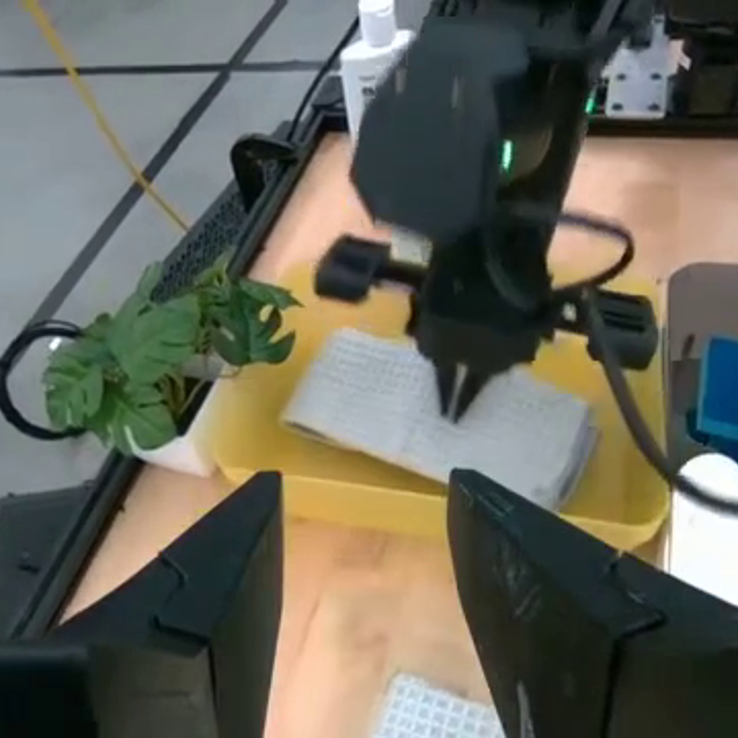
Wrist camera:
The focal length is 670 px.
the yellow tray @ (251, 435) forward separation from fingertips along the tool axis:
32.5cm
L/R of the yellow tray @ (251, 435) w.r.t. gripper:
Left
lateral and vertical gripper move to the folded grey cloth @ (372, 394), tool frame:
Right by 3.6cm and down by 10.2cm
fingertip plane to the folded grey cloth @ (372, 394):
29.9cm
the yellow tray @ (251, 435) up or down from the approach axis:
Down
